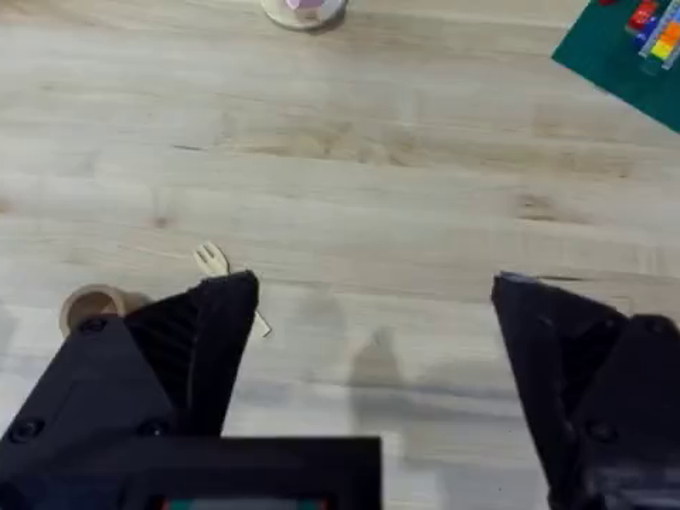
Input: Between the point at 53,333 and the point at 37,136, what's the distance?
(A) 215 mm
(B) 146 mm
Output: (A)
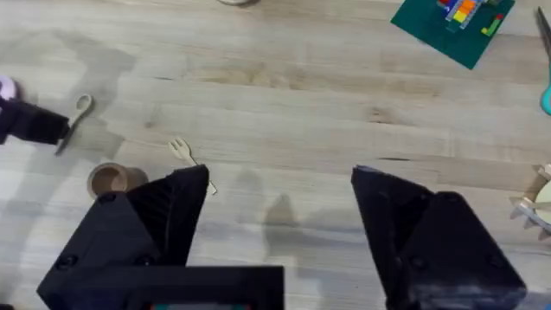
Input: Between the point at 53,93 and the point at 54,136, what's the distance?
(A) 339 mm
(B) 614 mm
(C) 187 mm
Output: (C)
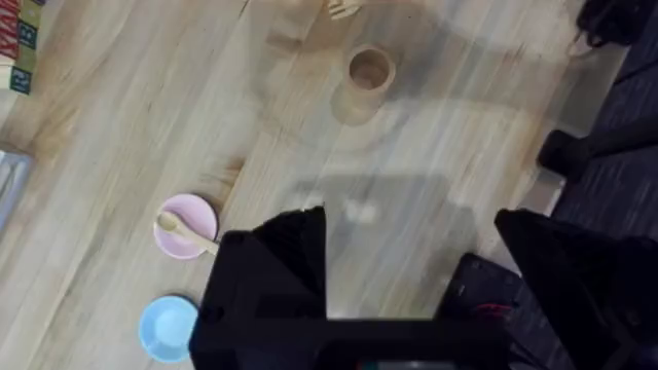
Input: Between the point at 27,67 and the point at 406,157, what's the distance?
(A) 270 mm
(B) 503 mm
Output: (B)
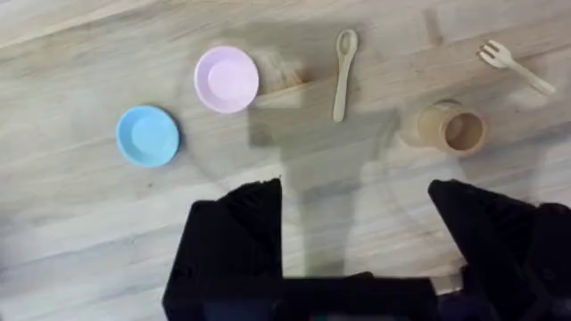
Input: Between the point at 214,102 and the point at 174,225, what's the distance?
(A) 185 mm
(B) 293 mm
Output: (A)
